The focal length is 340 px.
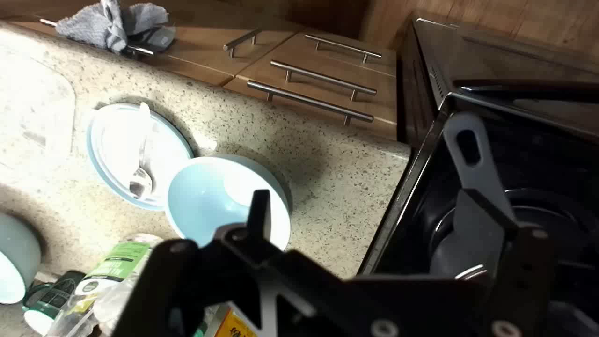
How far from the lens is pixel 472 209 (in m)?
0.146

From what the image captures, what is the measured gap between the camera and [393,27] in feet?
3.754

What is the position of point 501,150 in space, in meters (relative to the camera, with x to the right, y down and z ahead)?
(0.226, -0.021, 0.389)

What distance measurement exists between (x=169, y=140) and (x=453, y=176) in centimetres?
39.7

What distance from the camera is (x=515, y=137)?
37.9 cm

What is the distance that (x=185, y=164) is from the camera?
44.4cm

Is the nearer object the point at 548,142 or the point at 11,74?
the point at 548,142

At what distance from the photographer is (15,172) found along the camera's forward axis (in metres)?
0.642

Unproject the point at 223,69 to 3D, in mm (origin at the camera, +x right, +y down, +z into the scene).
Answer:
(-144, -184, 631)

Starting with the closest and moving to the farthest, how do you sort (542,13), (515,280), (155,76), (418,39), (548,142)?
(515,280)
(548,142)
(155,76)
(418,39)
(542,13)

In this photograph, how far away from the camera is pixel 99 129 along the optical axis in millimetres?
526

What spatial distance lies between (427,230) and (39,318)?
2.248ft

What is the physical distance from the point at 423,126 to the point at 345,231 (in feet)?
0.642

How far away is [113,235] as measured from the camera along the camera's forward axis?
0.665m

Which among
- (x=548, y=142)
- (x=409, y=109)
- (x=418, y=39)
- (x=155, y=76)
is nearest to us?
(x=548, y=142)

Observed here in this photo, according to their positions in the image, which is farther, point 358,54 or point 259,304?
point 358,54

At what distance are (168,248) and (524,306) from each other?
95 millimetres

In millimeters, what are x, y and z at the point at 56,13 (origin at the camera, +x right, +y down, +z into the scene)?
(-474, -300, 664)

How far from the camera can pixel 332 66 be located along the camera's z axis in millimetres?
787

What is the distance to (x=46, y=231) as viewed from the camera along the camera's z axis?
710 millimetres

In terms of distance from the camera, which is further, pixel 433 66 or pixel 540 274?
pixel 433 66

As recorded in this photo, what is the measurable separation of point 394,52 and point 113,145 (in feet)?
2.684

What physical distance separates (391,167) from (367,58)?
51.2 centimetres
